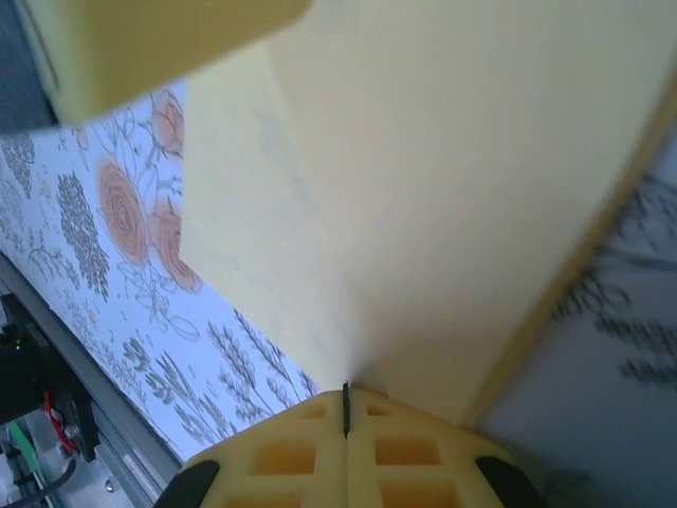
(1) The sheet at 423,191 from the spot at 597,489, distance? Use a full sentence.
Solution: The distance of the sheet at 423,191 from the spot at 597,489 is about 5.2 cm.
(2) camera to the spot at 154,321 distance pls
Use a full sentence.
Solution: Looking through the camera, the spot at 154,321 is about 16.4 cm away.
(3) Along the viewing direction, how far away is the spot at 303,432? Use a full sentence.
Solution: From the viewpoint of this photo, the spot at 303,432 is 7.1 cm away.
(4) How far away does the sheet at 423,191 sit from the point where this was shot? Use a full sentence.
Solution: The distance between the camera and the sheet at 423,191 comes out to 6.7 cm.
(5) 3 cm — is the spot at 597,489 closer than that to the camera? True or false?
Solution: false
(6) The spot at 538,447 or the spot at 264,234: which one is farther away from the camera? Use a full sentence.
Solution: Seen from the camera, of the spot at 538,447 and the spot at 264,234 the further one is the spot at 264,234.
